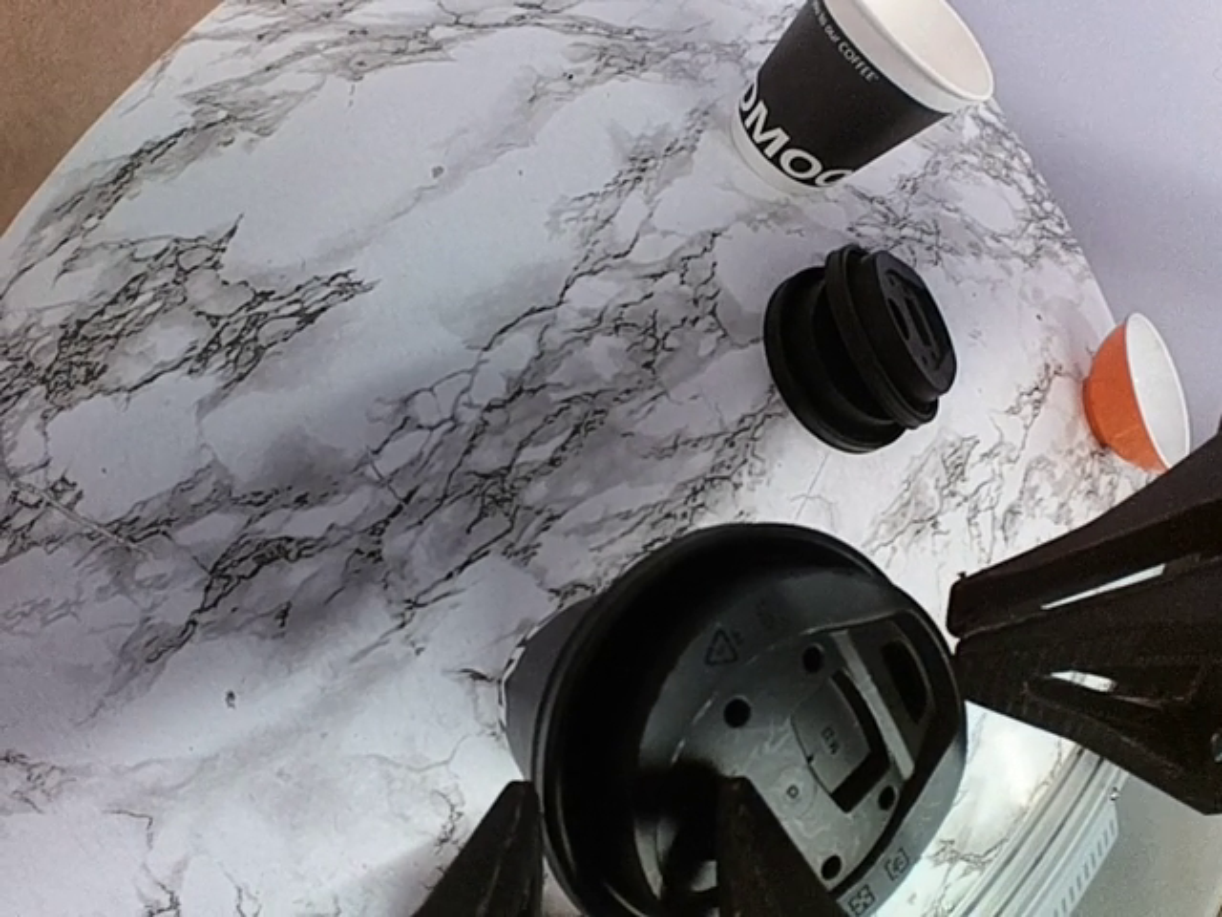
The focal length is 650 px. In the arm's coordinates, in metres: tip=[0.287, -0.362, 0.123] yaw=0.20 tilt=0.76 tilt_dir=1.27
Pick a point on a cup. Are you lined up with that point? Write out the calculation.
Cup: pixel (863, 71)
Where the gripper would land if lowered vertically: (628, 806)
Offset right in the image ≈ 0.116 m
Offset up in the image ≈ 0.229 m
Image right, in the arm's axes = (cos(yaw), sin(yaw)) = (cos(0.20), sin(0.20)) = (0.980, 0.199)
Image up, in the arm's axes = (-sin(yaw), cos(yaw)) = (-0.199, 0.980)
Move = offset right * image right + offset up * image up = 0.116 * (0.980, 0.199) + 0.229 * (-0.199, 0.980) = (0.068, 0.248) m
Target = tip + move = (0.287, -0.362) + (0.068, 0.248) = (0.355, -0.114) m
Distance to move = sqrt(0.068^2 + 0.248^2) = 0.257 m
Lined up (within 0.02 m)? 0.257 >= 0.02, so no
